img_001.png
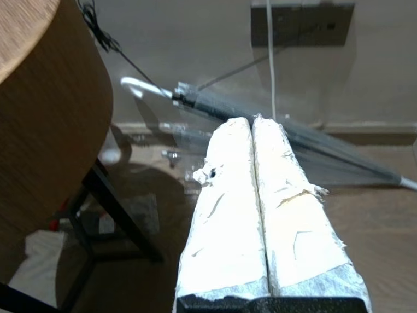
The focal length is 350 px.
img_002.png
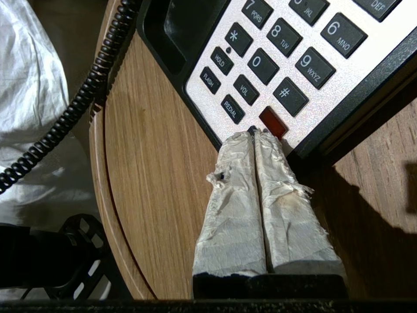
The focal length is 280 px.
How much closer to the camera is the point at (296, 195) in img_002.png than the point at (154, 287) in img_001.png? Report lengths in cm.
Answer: 69.2
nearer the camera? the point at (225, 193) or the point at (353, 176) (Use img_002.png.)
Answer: point at (225, 193)
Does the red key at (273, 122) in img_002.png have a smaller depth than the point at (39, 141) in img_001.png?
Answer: Yes.
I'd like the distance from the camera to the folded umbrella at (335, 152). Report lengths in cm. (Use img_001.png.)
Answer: 79.1
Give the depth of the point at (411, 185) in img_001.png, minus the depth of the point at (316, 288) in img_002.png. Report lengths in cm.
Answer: 75.9
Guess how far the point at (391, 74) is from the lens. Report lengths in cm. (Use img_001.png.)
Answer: 70.9
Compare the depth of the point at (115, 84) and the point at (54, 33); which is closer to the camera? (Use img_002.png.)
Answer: point at (115, 84)
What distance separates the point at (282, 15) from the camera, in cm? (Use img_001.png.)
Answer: 60.9
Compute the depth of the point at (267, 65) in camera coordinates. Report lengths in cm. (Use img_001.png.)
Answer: 71.5
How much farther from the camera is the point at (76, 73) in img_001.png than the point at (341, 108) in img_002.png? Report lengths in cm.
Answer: 25.9
